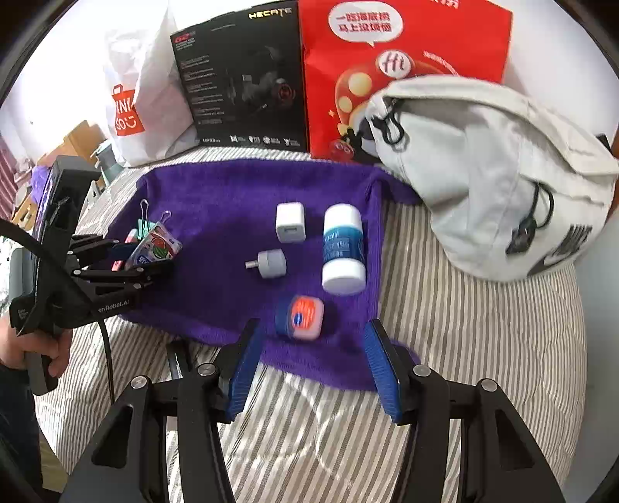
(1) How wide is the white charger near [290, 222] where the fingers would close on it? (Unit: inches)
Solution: 1.1 inches
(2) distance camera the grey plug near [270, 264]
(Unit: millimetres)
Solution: 200 millimetres
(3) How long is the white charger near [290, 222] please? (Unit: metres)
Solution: 0.040 metres
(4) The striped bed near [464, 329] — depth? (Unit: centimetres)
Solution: 18.3 centimetres
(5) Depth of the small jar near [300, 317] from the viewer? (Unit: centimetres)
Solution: 17.6 centimetres
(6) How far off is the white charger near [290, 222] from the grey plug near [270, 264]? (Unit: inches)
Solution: 1.8 inches
